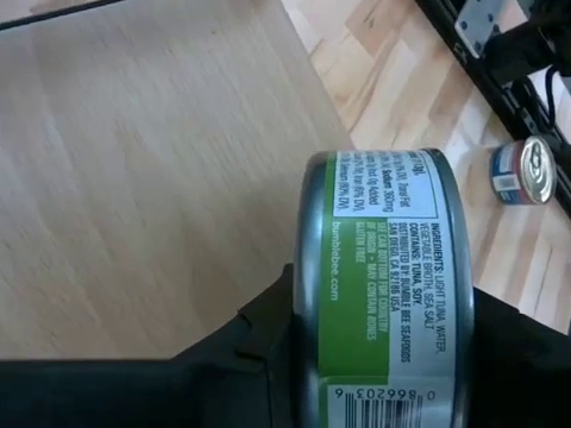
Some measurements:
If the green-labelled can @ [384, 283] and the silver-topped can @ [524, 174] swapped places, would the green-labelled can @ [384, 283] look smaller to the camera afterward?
yes
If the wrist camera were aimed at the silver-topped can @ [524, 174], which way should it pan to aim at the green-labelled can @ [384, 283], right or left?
left
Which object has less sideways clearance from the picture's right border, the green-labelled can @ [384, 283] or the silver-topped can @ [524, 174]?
the silver-topped can
